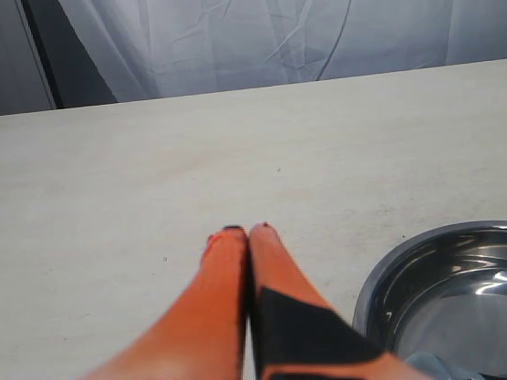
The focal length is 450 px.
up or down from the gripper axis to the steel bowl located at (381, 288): down
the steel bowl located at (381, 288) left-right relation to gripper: right
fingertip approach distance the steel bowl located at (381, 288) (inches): 5.9
